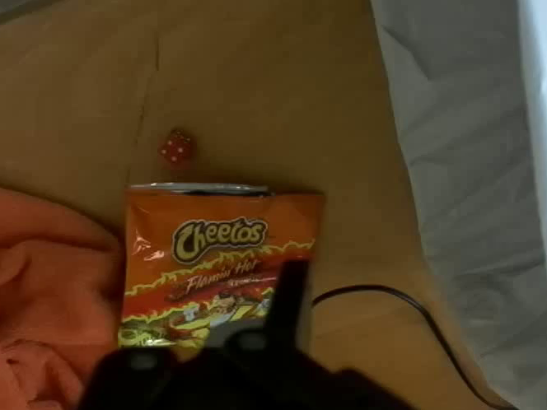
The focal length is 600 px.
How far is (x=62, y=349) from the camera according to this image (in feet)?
1.367

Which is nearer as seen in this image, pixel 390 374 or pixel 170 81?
pixel 170 81

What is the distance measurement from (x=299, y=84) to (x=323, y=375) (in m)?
0.293

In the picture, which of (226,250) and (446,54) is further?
(226,250)

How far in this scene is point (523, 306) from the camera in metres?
0.305

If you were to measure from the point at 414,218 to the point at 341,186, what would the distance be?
0.054 metres

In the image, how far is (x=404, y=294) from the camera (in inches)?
16.48

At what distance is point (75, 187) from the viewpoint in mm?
413

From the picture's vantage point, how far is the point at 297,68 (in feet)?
1.208

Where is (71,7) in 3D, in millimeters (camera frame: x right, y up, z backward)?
(-114, 113, -371)

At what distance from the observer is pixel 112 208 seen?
416 mm

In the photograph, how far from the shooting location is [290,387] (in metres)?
0.096

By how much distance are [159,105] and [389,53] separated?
14.4 centimetres

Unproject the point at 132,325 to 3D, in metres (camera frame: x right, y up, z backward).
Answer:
(-0.086, -0.075, -0.389)

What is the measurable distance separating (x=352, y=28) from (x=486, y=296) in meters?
0.175

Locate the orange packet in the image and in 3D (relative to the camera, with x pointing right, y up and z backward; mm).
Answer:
(218,261), at (-34, -36, -391)

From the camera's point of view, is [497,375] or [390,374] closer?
[497,375]

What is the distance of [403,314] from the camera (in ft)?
1.395
